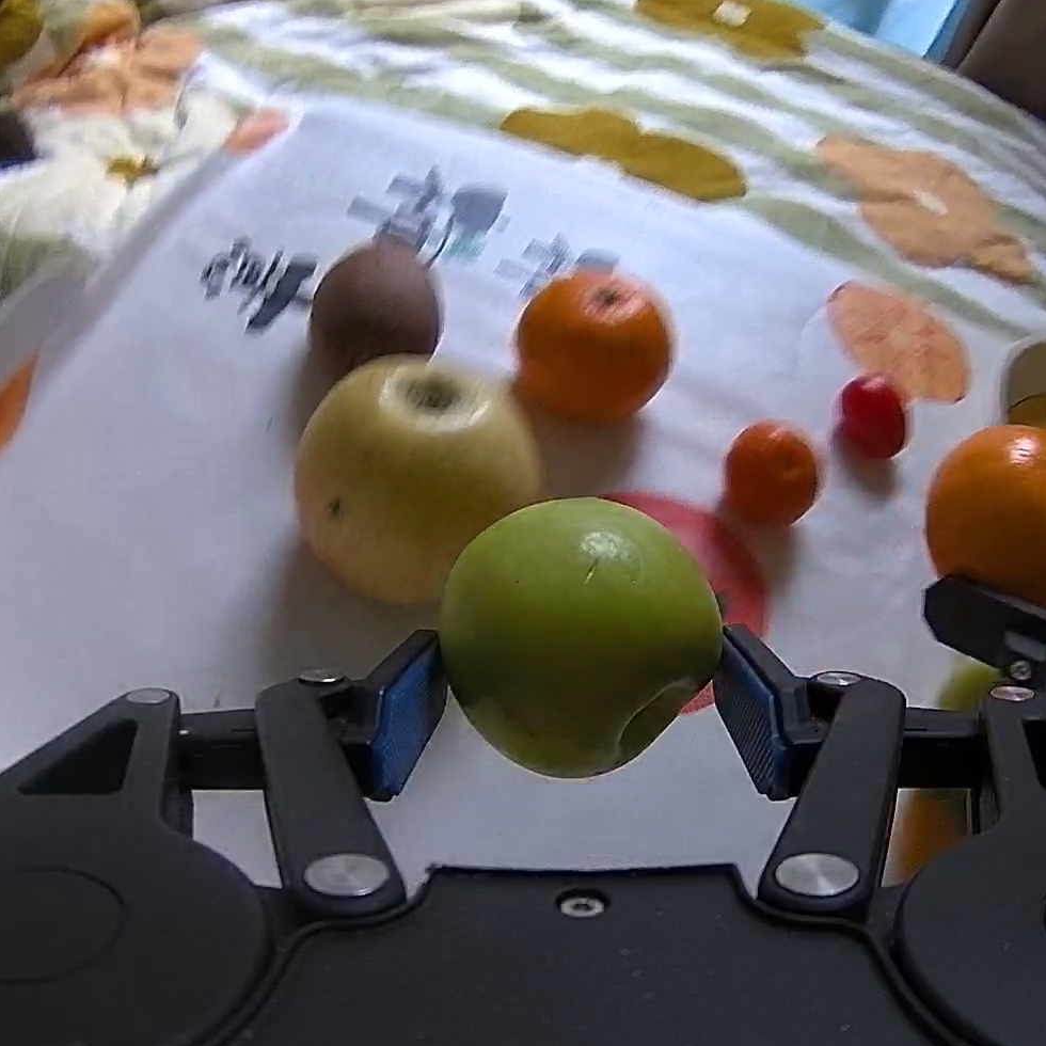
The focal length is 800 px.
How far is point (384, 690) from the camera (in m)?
0.111
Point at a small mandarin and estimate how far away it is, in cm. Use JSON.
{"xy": [773, 474], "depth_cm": 27.3}
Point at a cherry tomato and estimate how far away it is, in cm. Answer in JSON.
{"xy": [871, 417], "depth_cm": 31.4}
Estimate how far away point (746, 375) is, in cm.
33.7
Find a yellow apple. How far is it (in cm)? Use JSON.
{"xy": [415, 474], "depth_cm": 20.6}
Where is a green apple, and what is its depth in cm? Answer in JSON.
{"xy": [581, 650], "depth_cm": 11.8}
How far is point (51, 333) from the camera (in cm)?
25.2
